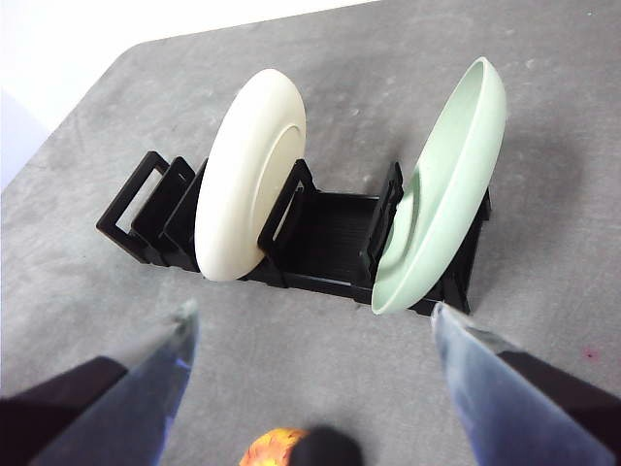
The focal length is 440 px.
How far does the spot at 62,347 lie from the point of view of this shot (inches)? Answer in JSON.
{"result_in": 20.3}

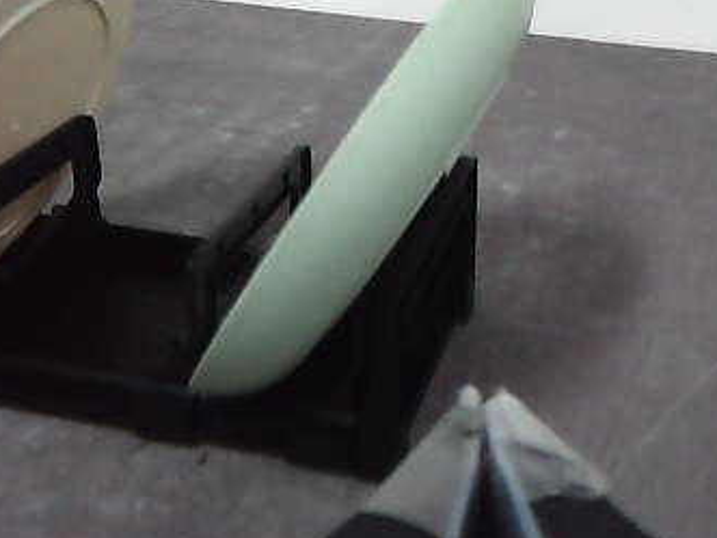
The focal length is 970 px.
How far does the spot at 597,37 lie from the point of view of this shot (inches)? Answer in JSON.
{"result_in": 30.6}

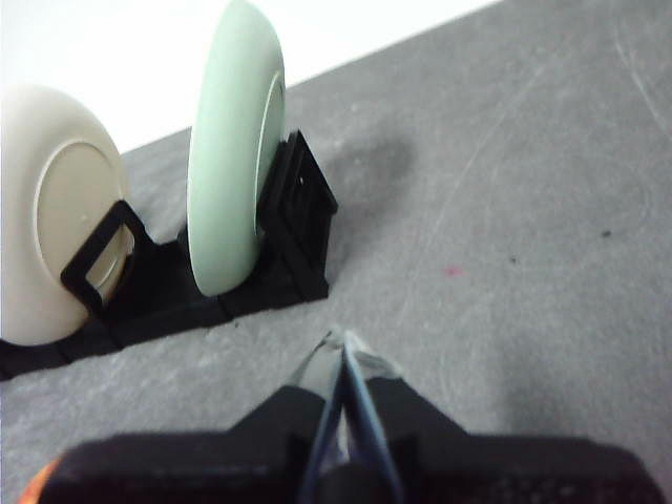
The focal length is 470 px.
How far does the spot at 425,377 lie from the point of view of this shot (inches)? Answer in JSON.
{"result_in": 9.9}

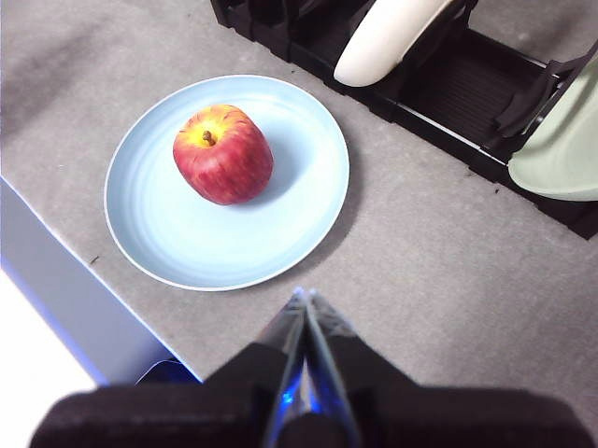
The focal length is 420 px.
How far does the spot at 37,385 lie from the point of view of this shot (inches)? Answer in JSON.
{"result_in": 14.2}

